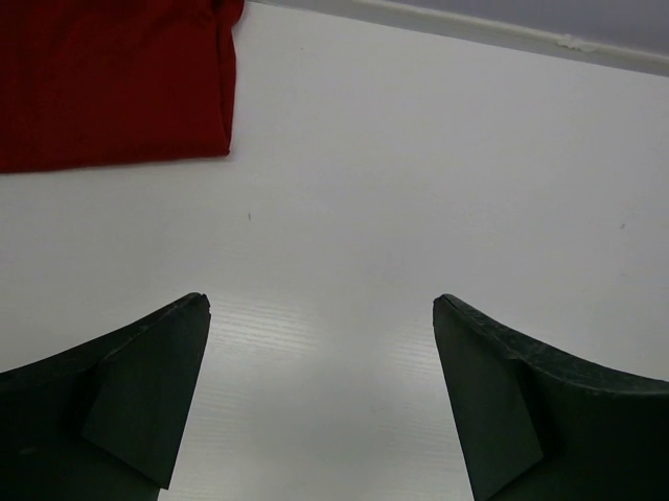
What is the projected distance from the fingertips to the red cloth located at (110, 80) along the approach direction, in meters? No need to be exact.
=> ~0.28 meters
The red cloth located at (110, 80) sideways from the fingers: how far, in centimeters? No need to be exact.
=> 20 centimeters left
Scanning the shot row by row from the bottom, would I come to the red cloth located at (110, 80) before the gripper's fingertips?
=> no
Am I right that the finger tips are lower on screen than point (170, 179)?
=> yes
